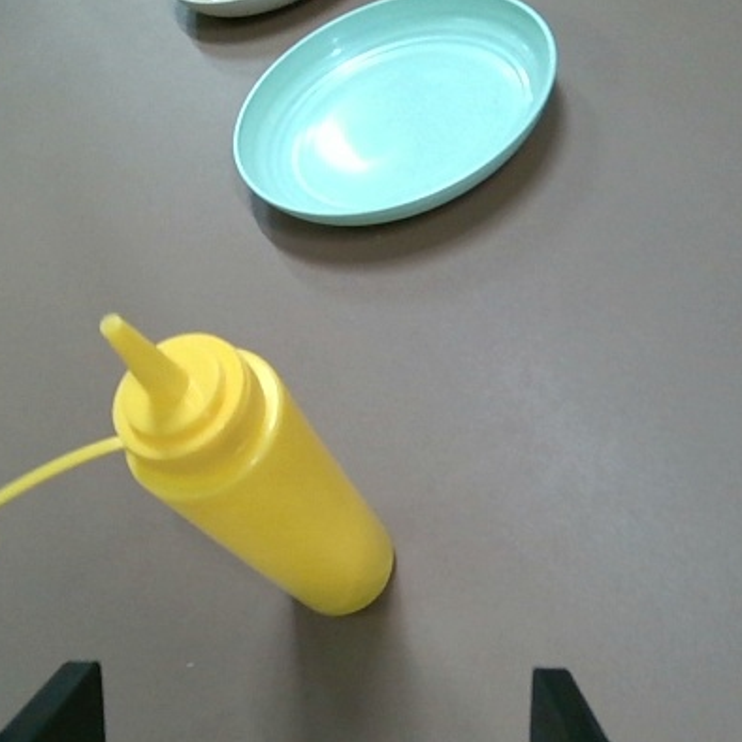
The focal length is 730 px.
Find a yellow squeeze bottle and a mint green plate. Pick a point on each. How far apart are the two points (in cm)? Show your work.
Yellow squeeze bottle: at (213, 437), depth ≈ 17.9 cm
Mint green plate: at (411, 95), depth ≈ 45.5 cm
Difference in the image plane ≈ 21.7 cm
Depth difference = 45.5 - 17.9 = 27.6 cm
Distance = sqrt(difference in the image plane^2 + depth difference^2) = sqrt(21.7^2 + 27.6^2) = 35.1 cm
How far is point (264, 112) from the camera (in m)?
0.47
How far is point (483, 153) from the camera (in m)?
0.41
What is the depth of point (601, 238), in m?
0.36
